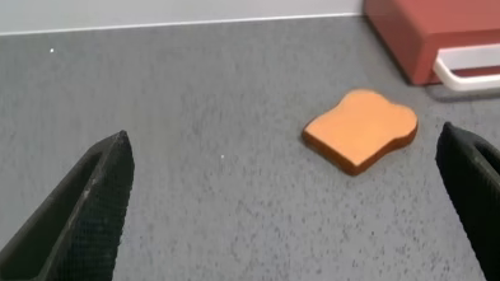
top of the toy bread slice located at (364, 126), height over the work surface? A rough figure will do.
25 mm.

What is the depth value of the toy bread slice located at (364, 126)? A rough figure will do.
460 mm.

